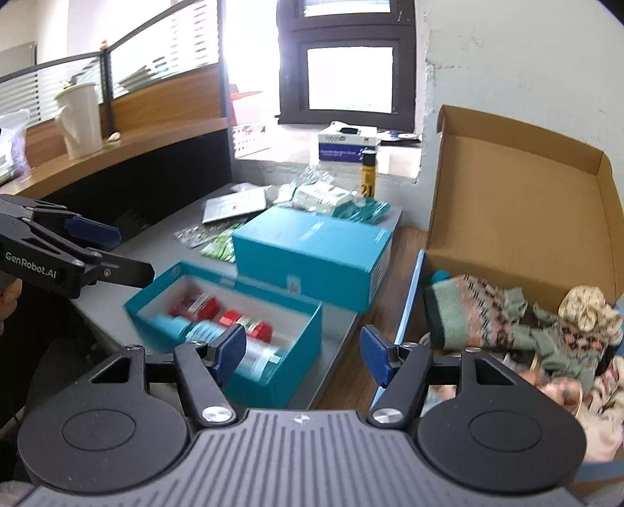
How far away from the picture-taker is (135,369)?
0.068 metres

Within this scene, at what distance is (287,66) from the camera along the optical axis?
132.7 cm

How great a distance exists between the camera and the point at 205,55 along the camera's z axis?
51.3cm

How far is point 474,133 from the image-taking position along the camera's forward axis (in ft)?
1.270

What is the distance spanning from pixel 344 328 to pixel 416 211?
346mm

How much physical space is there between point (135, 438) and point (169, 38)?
837 mm

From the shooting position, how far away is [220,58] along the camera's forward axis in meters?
0.504

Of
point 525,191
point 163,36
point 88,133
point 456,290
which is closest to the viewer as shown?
point 456,290

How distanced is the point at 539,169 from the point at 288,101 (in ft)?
4.579

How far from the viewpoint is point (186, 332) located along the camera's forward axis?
219 millimetres

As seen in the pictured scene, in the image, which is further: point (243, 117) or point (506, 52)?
point (243, 117)

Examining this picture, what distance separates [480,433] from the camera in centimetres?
4.1

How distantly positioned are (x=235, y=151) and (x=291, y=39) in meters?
1.085

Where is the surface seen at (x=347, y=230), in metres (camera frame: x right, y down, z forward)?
(0.048, -0.032, 0.312)

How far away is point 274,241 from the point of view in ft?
0.979

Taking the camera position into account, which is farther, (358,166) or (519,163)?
(358,166)

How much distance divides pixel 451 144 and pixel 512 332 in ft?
1.043

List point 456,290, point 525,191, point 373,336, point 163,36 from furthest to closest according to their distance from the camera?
1. point 163,36
2. point 525,191
3. point 456,290
4. point 373,336

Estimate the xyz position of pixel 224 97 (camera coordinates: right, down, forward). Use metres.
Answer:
(-0.174, -0.359, 0.552)

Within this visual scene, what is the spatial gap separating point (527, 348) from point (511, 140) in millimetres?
348

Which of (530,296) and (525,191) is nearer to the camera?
(530,296)

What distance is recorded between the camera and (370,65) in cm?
114.8

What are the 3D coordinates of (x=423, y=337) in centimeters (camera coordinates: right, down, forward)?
(11.7, 7.5, 25.9)
